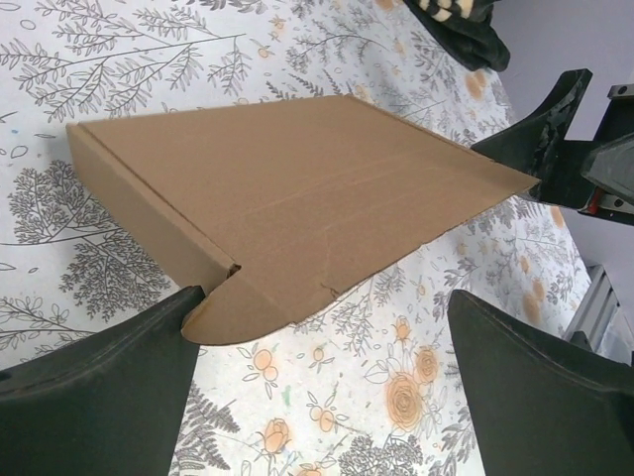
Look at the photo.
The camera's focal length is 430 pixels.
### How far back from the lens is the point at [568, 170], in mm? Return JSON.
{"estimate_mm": 296}

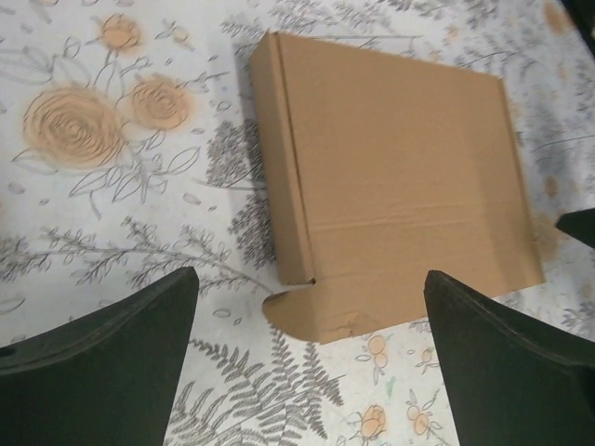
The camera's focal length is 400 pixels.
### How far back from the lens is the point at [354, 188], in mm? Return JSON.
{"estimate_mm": 214}

